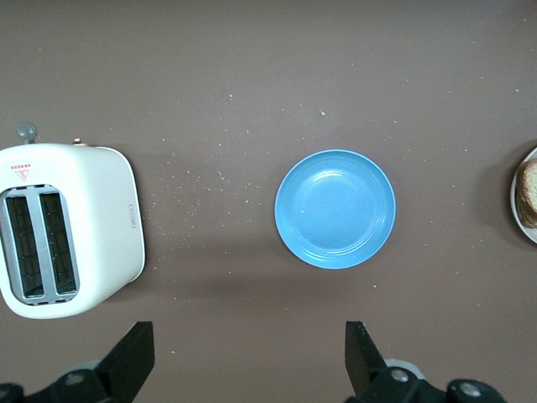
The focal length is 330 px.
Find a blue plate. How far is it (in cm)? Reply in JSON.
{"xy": [334, 209], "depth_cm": 54.9}
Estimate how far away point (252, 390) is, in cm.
59.2
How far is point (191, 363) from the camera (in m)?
0.59
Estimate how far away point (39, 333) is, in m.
0.58
